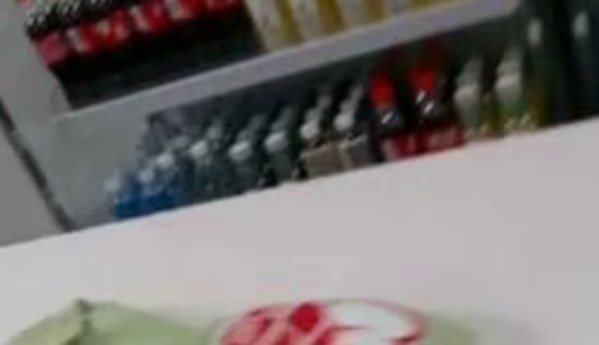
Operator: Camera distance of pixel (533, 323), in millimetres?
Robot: 374 mm from the camera.
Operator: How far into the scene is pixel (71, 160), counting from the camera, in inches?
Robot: That's 58.7 in.
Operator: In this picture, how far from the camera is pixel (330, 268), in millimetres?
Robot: About 499 mm.
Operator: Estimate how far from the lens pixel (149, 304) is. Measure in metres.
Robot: It's about 0.539 m away.
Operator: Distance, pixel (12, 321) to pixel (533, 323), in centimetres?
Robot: My estimate is 40.8 cm.
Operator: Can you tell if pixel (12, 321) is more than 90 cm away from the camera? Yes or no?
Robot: No.
